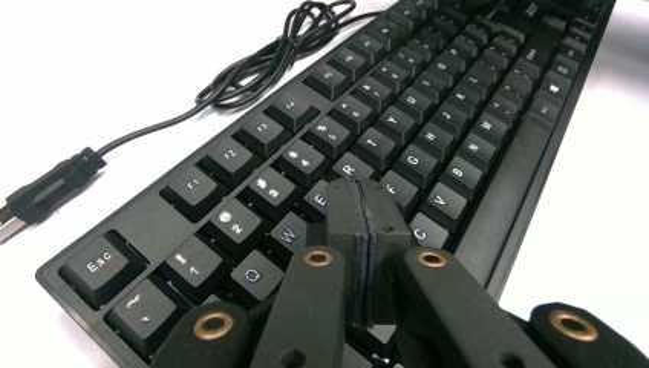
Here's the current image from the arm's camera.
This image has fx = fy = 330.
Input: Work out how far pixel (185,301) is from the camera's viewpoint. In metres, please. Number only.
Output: 0.106
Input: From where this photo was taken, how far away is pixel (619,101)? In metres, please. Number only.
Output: 0.222
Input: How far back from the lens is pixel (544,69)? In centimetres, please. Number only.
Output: 21.0
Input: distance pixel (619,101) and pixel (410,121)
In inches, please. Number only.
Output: 6.7
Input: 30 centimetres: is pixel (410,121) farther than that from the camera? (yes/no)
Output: No
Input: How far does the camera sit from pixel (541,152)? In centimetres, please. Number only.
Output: 16.5
